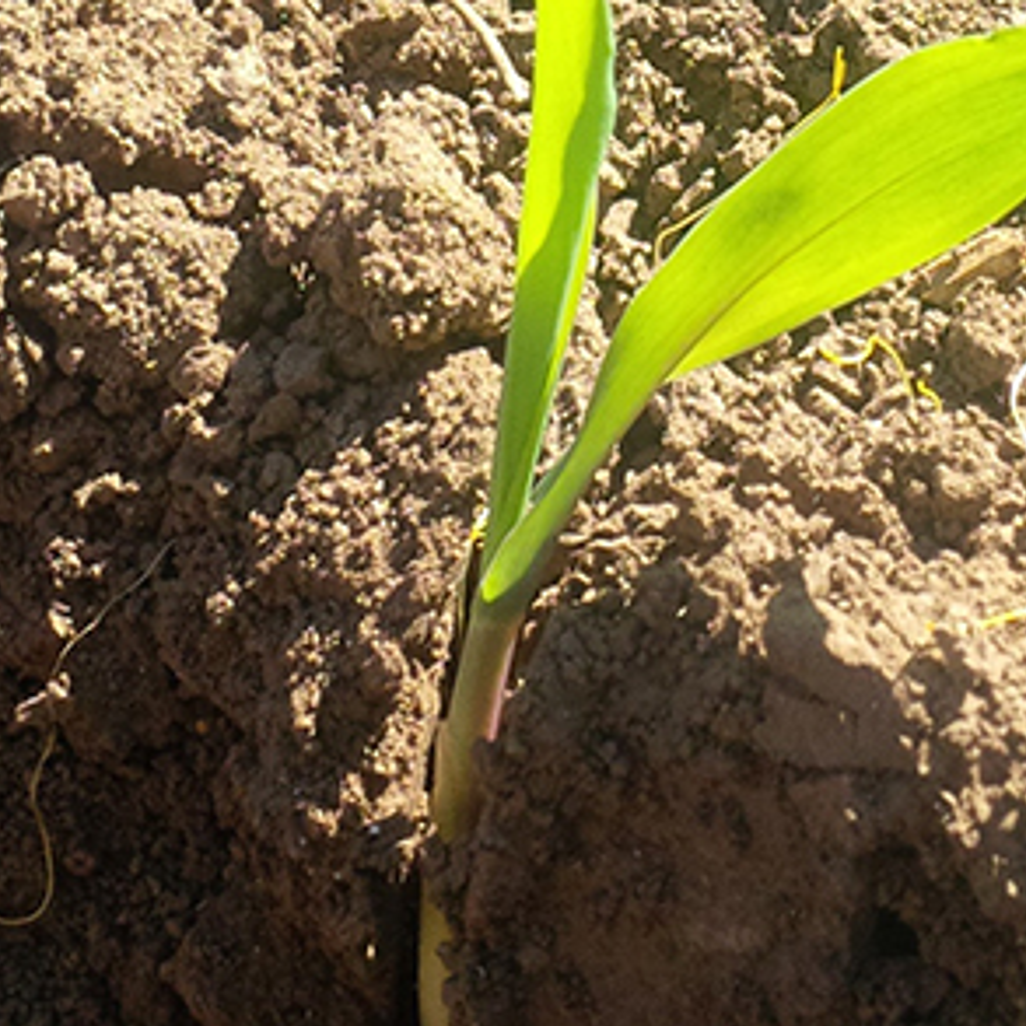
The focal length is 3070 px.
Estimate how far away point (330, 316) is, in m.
0.168
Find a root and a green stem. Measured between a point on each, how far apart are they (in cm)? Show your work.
Root: at (50, 744), depth ~ 17.2 cm
Green stem: at (484, 719), depth ~ 15.6 cm
Difference in the image plane ~ 2.5 cm
Depth difference = 17.2 - 15.6 = 1.6 cm
Distance = sqrt(difference in the image plane**2 + depth difference**2) = sqrt(2.5**2 + 1.6**2) = 3.0 cm
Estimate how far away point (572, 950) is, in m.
0.159
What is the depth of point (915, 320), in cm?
16.5
